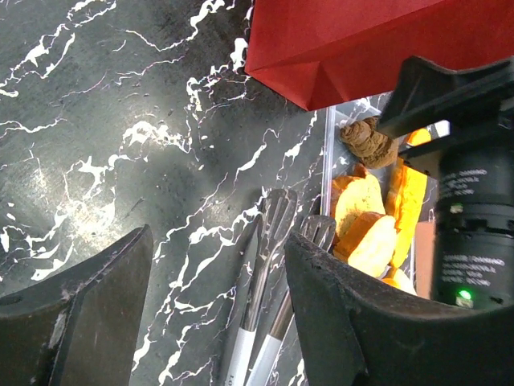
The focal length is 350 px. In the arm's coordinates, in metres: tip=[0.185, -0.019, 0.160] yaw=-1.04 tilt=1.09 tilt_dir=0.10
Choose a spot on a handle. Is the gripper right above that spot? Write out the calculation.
Handle: at (238, 367)
Spot straight below the gripper: (99, 230)
Error right in the picture: about 0.130 m
Error up in the picture: about -0.132 m
Picture right, in the arm's axes = (cos(yaw), sin(yaw)) = (cos(-1.04), sin(-1.04)) = (0.506, -0.862)
Picture up, in the arm's axes = (-sin(yaw), cos(yaw)) = (0.862, 0.506)
Move = error right * picture right + error up * picture up = 0.130 * (0.506, -0.862) + (-0.132) * (0.862, 0.506) = (-0.048, -0.179) m
New position = tip + move = (0.185, -0.019) + (-0.048, -0.179) = (0.137, -0.198) m
Distance to move = sqrt((-0.048)^2 + (-0.179)^2) = 0.185 m
Lined up (within 0.02 m)? 0.185 >= 0.02, so no
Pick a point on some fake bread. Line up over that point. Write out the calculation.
Fake bread: at (365, 245)
Spot straight below the gripper: (99, 230)
Error right in the picture: about 0.289 m
Error up in the picture: about -0.021 m
Picture right, in the arm's axes = (cos(yaw), sin(yaw)) = (cos(-1.04), sin(-1.04)) = (0.506, -0.862)
Picture up, in the arm's axes = (-sin(yaw), cos(yaw)) = (0.862, 0.506)
Move = error right * picture right + error up * picture up = 0.289 * (0.506, -0.862) + (-0.021) * (0.862, 0.506) = (0.128, -0.260) m
New position = tip + move = (0.185, -0.019) + (0.128, -0.260) = (0.313, -0.279) m
Distance to move = sqrt(0.128^2 + (-0.260)^2) = 0.290 m
Lined up already (within 0.02 m)? 0.290 >= 0.02, so no
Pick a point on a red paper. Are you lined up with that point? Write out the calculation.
Red paper: at (330, 46)
Spot straight below the gripper: (99, 230)
Error right in the picture: about 0.159 m
Error up in the picture: about 0.156 m
Picture right, in the arm's axes = (cos(yaw), sin(yaw)) = (cos(-1.04), sin(-1.04)) = (0.506, -0.862)
Picture up, in the arm's axes = (-sin(yaw), cos(yaw)) = (0.862, 0.506)
Move = error right * picture right + error up * picture up = 0.159 * (0.506, -0.862) + 0.156 * (0.862, 0.506) = (0.215, -0.058) m
New position = tip + move = (0.185, -0.019) + (0.215, -0.058) = (0.400, -0.077) m
Distance to move = sqrt(0.215^2 + (-0.058)^2) = 0.223 m
Lined up (within 0.02 m)? 0.223 >= 0.02, so no
